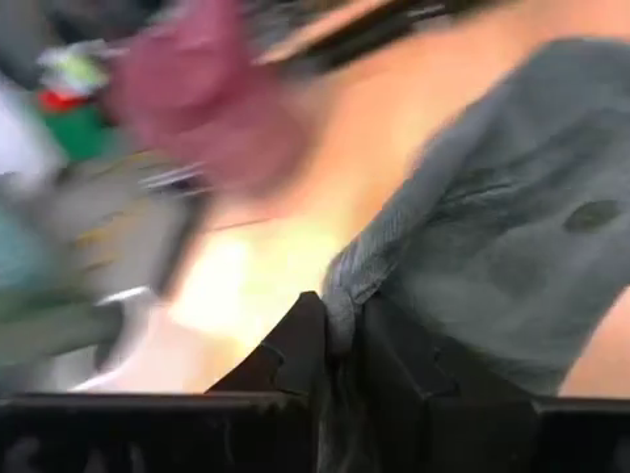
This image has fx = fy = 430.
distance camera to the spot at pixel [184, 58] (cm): 45.7
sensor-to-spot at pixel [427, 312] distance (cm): 11.9
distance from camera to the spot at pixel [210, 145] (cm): 46.5
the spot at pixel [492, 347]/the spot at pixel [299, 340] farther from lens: spot at pixel [492, 347]
